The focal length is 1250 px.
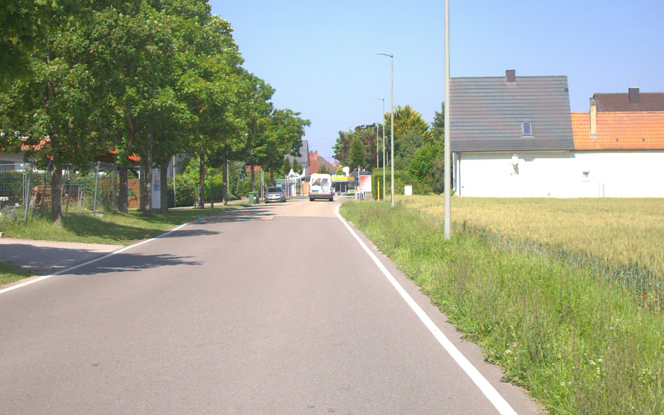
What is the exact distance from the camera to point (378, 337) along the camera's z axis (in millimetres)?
12780

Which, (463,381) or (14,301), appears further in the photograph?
(14,301)

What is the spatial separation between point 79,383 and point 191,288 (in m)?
8.94

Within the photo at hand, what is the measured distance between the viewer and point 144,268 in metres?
22.8

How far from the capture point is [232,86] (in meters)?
48.0

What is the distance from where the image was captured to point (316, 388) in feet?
30.8

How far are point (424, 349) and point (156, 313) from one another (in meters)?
4.39

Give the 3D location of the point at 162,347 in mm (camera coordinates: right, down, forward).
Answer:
(-1599, 1318, 11805)

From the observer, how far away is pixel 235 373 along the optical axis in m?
10.2

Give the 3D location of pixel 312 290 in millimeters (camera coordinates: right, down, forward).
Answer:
(-280, 1208, 18189)

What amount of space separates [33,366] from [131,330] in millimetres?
2702

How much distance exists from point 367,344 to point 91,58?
23.4 meters

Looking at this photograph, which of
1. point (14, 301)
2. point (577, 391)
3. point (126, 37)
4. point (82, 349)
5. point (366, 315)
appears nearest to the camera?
point (577, 391)

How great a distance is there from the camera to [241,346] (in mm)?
11918

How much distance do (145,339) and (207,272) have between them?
958 centimetres

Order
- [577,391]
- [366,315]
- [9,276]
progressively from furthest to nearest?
[9,276]
[366,315]
[577,391]

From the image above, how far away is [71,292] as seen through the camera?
57.9 ft

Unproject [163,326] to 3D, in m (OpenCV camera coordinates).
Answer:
(-1.83, 1.28, 13.58)

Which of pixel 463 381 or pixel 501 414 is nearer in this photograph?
pixel 501 414

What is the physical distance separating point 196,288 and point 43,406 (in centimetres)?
993

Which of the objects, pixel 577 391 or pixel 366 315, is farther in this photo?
pixel 366 315

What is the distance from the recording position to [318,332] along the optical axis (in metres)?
13.1

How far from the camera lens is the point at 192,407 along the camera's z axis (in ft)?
28.3
